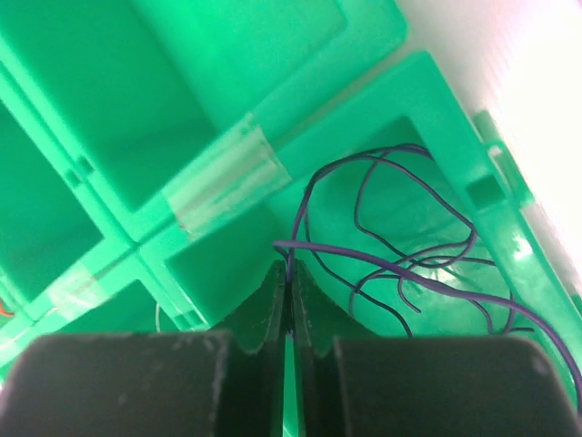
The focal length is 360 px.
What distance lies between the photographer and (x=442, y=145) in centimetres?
8.7

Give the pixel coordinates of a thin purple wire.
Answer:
(299, 214)

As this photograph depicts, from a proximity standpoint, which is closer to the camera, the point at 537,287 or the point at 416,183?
the point at 537,287

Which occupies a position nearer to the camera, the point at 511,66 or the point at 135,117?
the point at 511,66

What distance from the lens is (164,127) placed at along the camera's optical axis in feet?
0.565

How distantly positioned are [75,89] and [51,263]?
0.127 metres

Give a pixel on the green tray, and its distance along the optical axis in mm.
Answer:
(436, 91), 83 mm

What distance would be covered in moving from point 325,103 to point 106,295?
13.7 cm

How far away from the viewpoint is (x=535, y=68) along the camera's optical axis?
132 mm

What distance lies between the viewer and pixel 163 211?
13.1cm

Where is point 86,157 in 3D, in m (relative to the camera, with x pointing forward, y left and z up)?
(0.139, 0.081, 0.026)

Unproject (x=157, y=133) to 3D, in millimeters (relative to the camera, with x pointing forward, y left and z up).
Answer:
(168, 64, 43)

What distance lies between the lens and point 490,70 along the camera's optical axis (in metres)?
0.138

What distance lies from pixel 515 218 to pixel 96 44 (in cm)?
18.3

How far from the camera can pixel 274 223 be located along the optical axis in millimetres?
203

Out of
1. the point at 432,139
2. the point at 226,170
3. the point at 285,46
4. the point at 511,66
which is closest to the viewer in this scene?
the point at 432,139

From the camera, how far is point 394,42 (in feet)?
0.276

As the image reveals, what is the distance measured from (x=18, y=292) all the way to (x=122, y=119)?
0.129 m

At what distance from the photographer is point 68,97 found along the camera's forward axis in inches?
5.60
